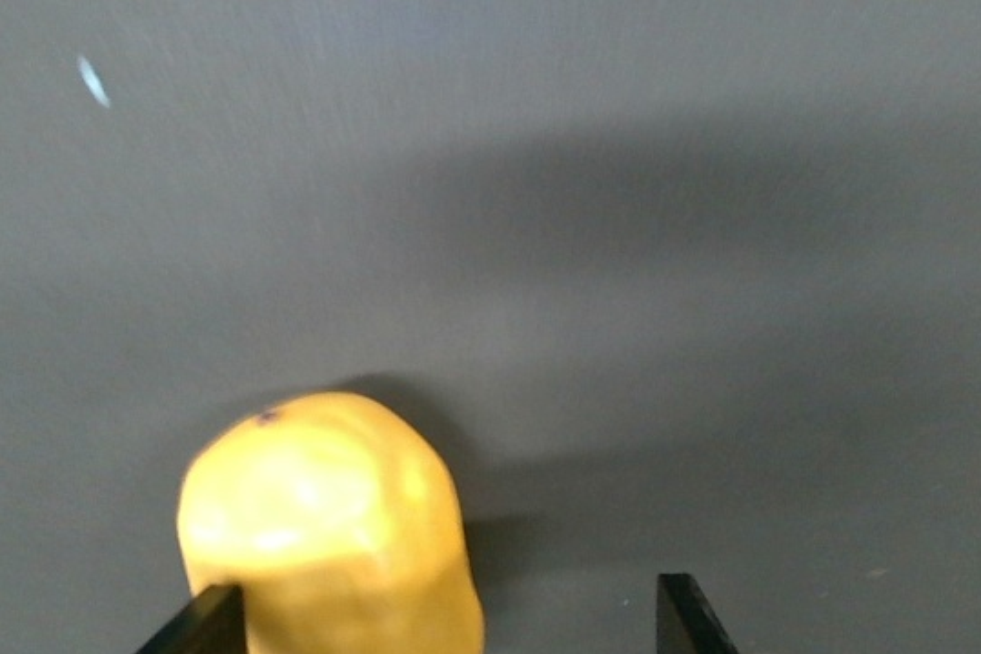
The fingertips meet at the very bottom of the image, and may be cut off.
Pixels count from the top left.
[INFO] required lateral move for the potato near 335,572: Left
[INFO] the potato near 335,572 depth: 149 millimeters
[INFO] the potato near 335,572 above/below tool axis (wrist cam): 18 millimeters up
